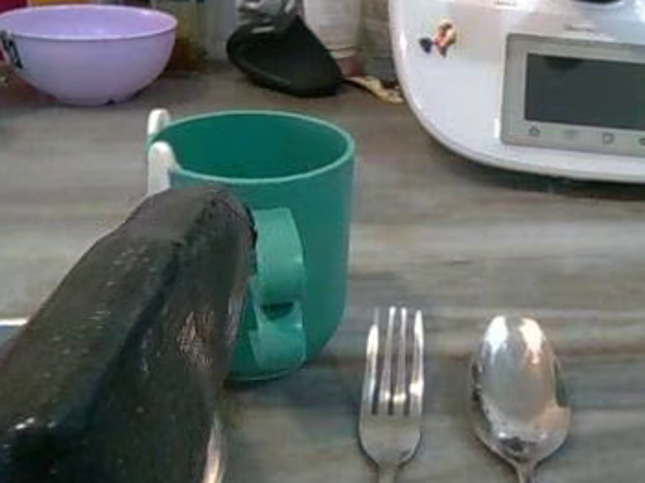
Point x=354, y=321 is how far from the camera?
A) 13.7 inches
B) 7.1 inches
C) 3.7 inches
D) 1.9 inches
A
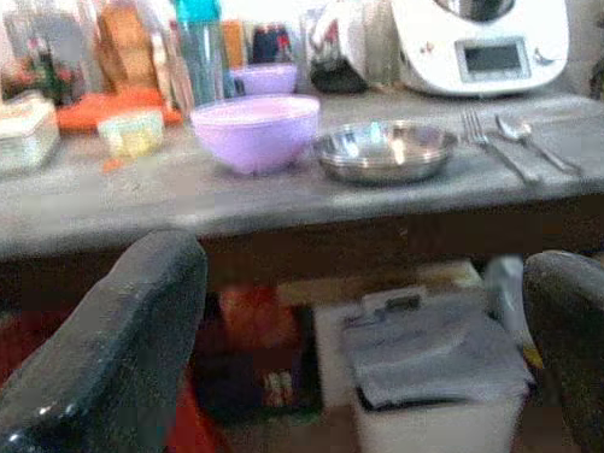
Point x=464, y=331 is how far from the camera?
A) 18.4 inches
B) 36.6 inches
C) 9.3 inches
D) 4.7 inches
B
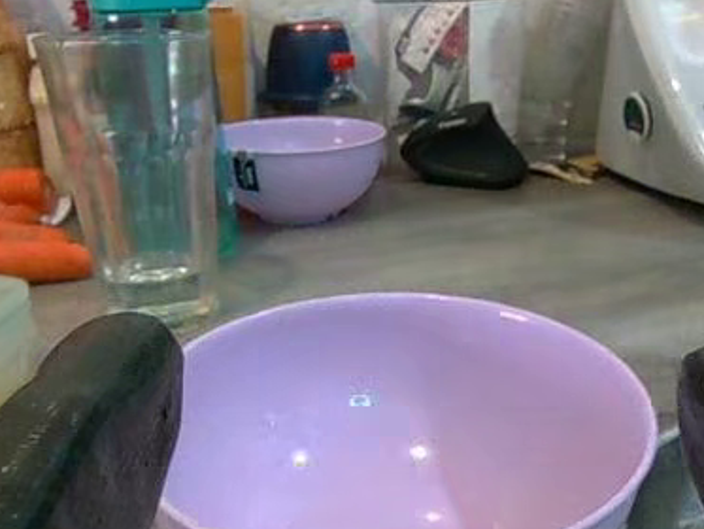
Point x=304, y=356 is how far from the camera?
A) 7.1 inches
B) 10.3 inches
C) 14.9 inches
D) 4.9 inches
B
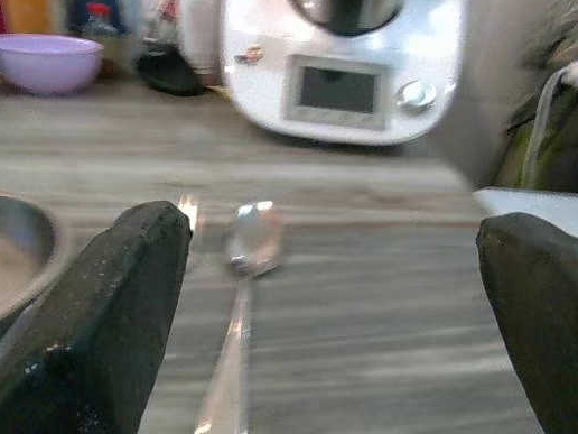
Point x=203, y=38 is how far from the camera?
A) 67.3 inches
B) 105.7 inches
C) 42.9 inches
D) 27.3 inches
D
